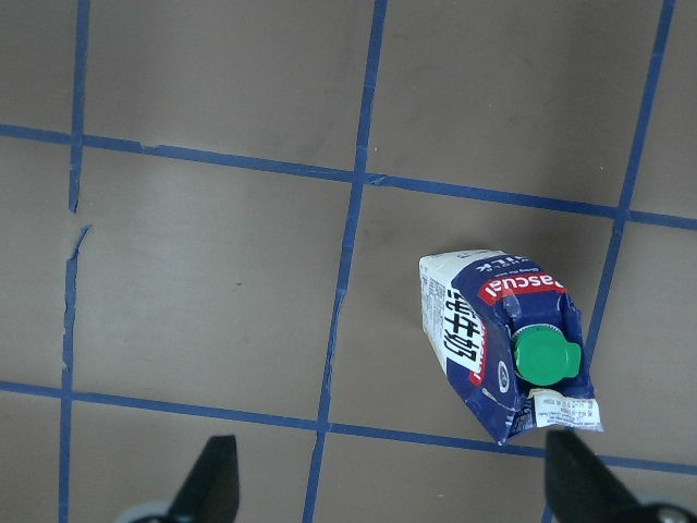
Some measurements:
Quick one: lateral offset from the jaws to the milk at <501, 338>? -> That's 7.1cm to the right.
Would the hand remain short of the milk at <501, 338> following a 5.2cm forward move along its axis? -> yes
